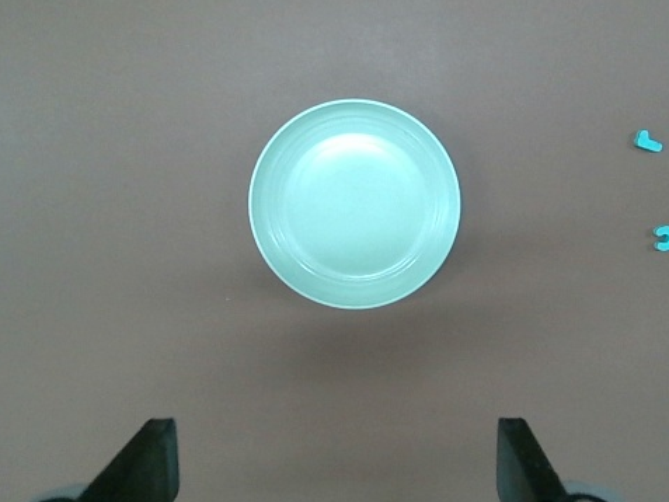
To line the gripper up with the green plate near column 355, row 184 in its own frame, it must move 6.9 cm up.
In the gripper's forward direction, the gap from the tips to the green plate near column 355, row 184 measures 36.5 cm.
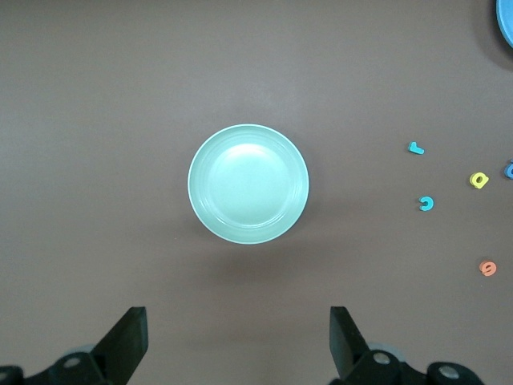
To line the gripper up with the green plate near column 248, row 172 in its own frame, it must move 6.9 cm up.
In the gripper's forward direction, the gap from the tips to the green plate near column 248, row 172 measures 36.5 cm.
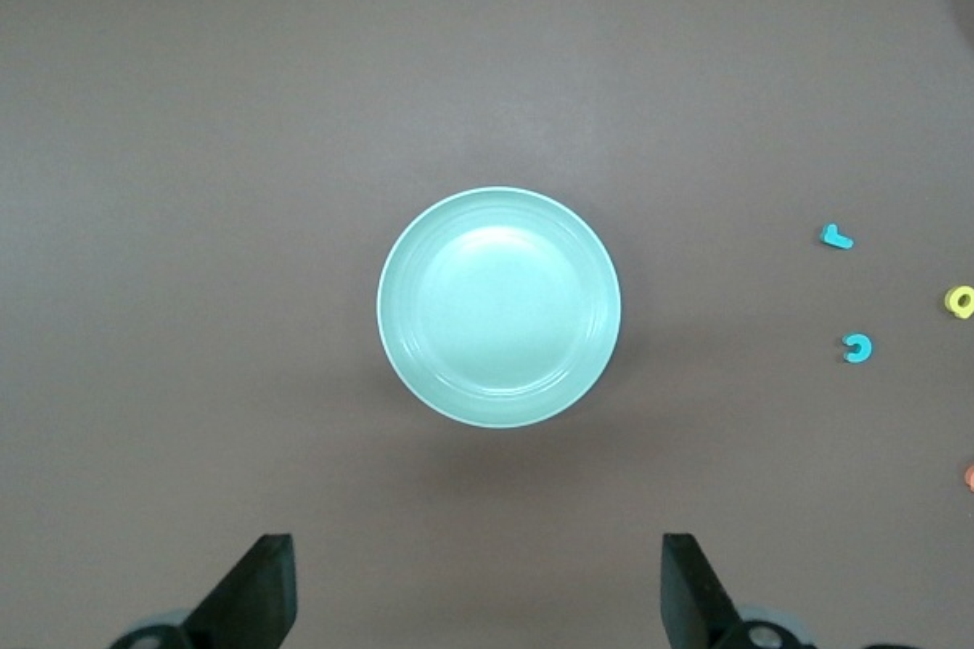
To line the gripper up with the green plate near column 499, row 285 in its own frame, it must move 5.3 cm up.
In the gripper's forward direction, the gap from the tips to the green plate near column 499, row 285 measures 36.2 cm.
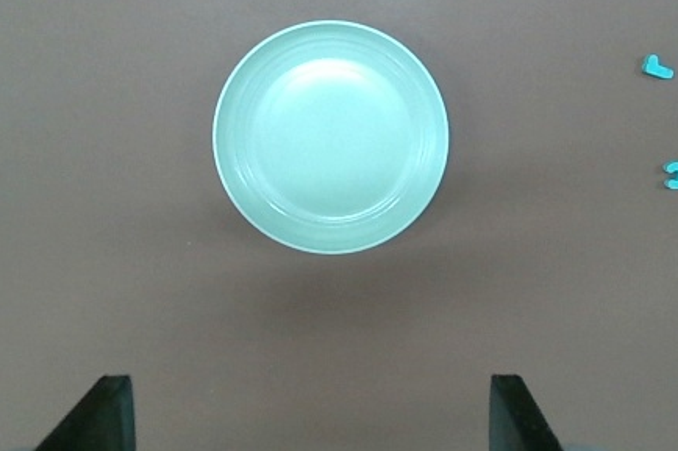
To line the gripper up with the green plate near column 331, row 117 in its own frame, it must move 6.7 cm up.
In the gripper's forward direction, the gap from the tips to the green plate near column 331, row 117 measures 36.5 cm.
